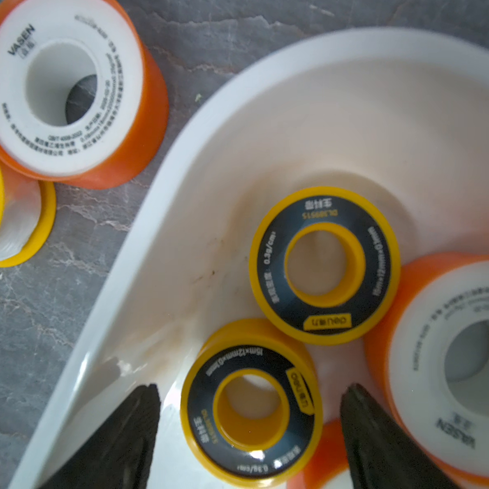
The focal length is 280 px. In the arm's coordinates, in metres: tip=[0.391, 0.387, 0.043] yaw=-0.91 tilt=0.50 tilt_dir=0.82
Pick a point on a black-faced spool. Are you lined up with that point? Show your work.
Black-faced spool: at (204, 423)
Spot straight below the gripper: (252, 385)
Offset right in the picture ≈ -0.019 m
Offset up in the picture ≈ -0.014 m
Picture right, in the arm's axes = (cos(yaw), sin(yaw)) = (cos(-0.91), sin(-0.91)) = (0.614, -0.790)
Picture up, in the arm's axes = (-sin(yaw), cos(yaw)) = (0.790, 0.614)
Move = offset right × picture right + offset up × picture up = -0.019 × (0.614, -0.790) + (-0.014) × (0.790, 0.614) = (-0.023, 0.006) m
Goal = tip + move = (0.391, 0.387) + (-0.023, 0.006) = (0.368, 0.393) m
Length of the move = √((-0.023)² + 0.006²) = 0.024 m
Lined up (within 0.02 m)? 0.024 ≥ 0.02, so no
